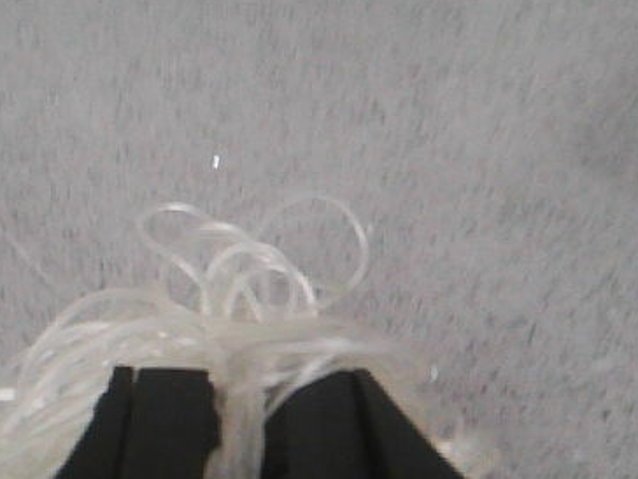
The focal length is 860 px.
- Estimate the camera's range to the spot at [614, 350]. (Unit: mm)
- 319 mm
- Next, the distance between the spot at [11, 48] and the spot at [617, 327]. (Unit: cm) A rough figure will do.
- 30 cm
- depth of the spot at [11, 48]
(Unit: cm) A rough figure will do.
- 42 cm
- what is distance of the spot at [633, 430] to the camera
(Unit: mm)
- 299 mm
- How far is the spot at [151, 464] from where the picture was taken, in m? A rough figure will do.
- 0.09 m
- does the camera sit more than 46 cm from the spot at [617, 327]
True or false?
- false
